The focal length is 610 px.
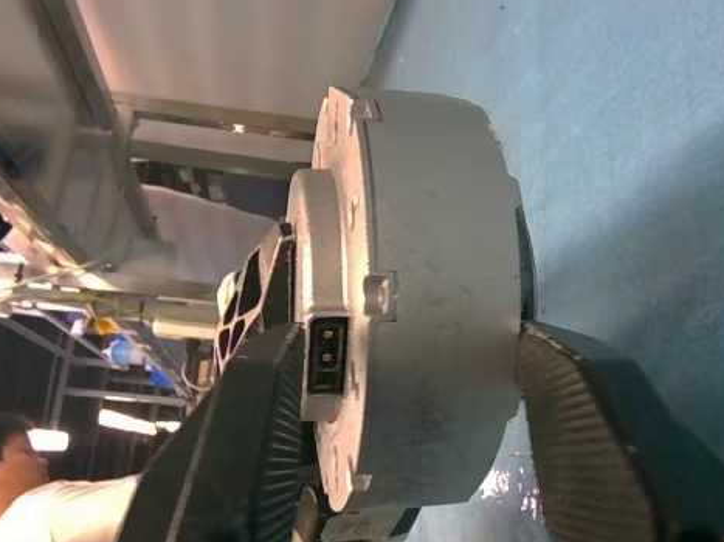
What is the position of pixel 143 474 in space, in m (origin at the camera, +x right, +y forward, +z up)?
(-0.025, 0.068, -0.023)

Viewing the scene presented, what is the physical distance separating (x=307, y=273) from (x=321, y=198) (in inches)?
0.72

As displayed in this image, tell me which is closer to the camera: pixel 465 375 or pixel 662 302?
pixel 465 375

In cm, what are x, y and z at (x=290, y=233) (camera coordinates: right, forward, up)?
(-1.7, 14.2, 0.9)

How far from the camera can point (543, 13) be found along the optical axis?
305 millimetres

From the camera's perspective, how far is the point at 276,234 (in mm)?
148

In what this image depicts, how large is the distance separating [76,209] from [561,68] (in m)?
0.811

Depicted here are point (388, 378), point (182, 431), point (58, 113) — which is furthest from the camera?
point (58, 113)

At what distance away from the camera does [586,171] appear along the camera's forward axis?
0.799 ft

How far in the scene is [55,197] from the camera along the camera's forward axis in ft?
2.674

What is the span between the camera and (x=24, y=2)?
65.2cm

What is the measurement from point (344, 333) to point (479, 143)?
0.139ft

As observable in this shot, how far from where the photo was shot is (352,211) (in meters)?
0.107

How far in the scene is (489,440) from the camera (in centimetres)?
10.2

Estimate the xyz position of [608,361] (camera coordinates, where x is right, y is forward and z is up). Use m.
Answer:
(0.032, 0.080, -0.012)

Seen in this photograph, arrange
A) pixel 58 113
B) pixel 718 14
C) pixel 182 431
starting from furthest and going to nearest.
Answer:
pixel 58 113
pixel 718 14
pixel 182 431

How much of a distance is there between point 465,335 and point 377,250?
0.019 meters

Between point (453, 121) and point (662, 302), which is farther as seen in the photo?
point (662, 302)

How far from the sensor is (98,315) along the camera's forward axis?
40.01 inches

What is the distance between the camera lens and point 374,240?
0.318ft

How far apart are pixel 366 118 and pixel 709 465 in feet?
0.251

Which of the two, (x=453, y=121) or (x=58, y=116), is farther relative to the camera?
(x=58, y=116)

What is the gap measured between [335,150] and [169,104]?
92.4 cm
